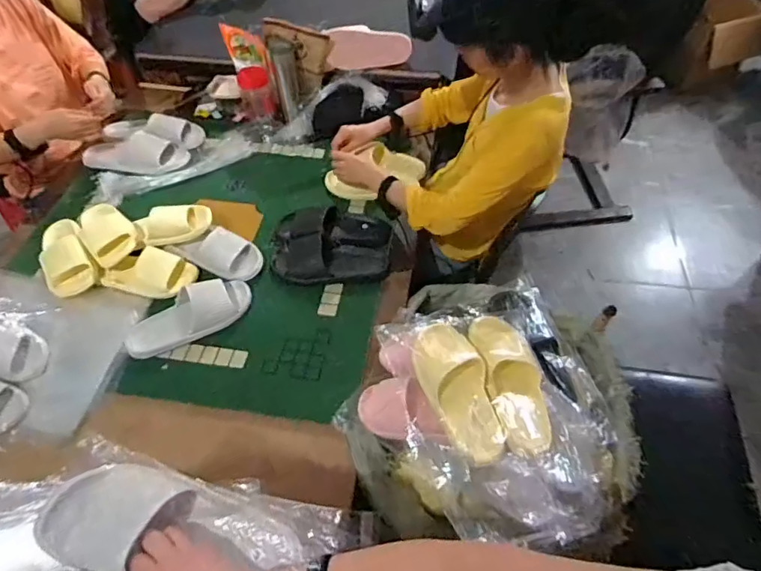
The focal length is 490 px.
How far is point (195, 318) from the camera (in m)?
0.982
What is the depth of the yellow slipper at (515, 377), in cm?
83.0
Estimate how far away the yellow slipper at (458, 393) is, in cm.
80.8
